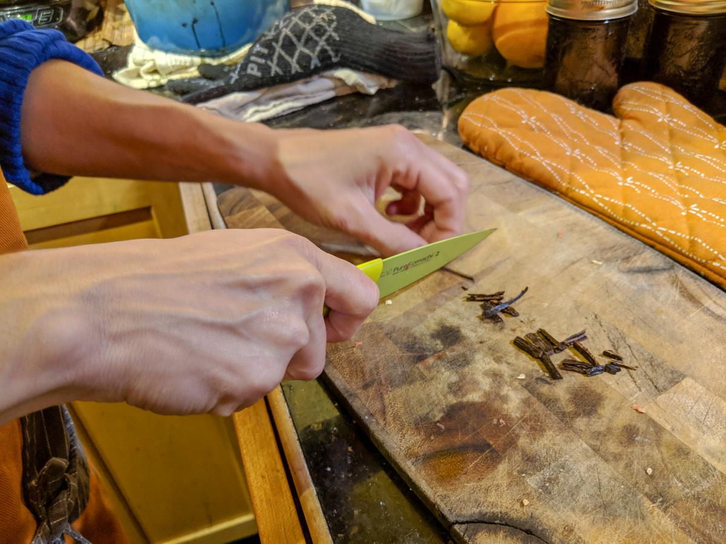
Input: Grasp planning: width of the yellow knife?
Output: 23 millimetres
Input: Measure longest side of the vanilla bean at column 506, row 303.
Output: 41 millimetres
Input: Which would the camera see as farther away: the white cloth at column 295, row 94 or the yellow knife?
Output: the white cloth
